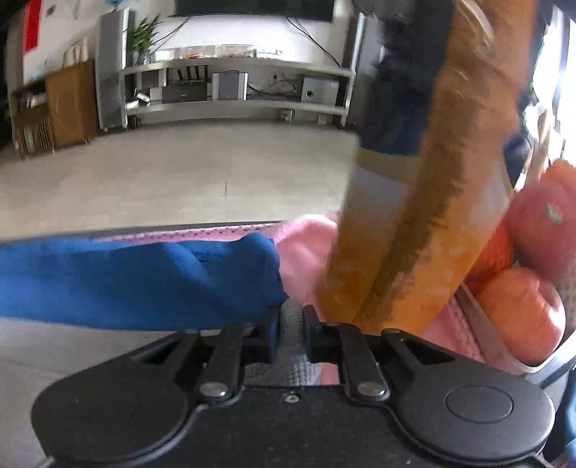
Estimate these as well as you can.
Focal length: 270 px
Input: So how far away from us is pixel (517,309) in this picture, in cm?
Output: 12.4
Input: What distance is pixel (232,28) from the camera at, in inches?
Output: 55.3
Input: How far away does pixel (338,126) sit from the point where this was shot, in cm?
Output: 193.8
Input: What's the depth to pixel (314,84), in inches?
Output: 66.3
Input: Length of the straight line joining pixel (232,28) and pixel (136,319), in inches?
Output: 81.9
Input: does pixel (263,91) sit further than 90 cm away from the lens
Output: Yes
